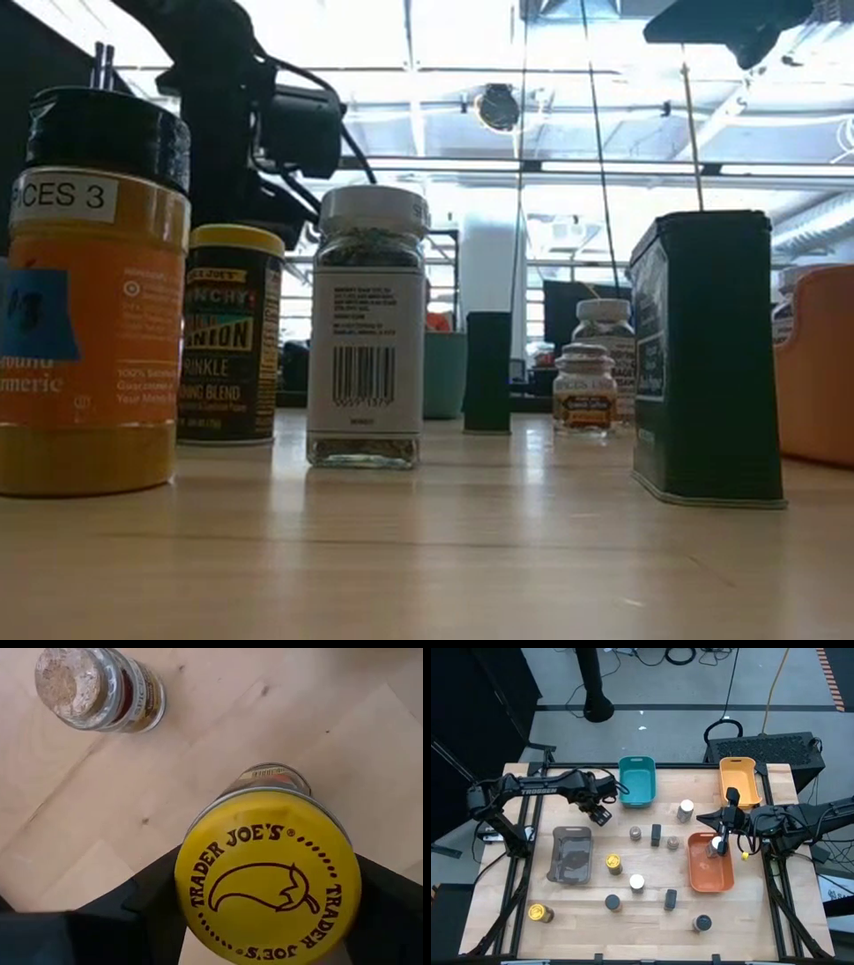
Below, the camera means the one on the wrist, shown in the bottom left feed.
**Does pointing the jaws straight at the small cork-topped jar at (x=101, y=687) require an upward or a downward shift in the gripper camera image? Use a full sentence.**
As shown by the wrist cam, the gripper reaches the small cork-topped jar at (x=101, y=687) in aim by moving up.

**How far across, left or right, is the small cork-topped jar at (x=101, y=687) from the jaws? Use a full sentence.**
Measured left/right from the fingertips, the small cork-topped jar at (x=101, y=687) sits 0.064 metres to the left.

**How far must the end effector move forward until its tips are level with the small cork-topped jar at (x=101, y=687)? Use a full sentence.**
The small cork-topped jar at (x=101, y=687) lies ahead of the gripper tips, along the gripper axis, by 0.033 metres.

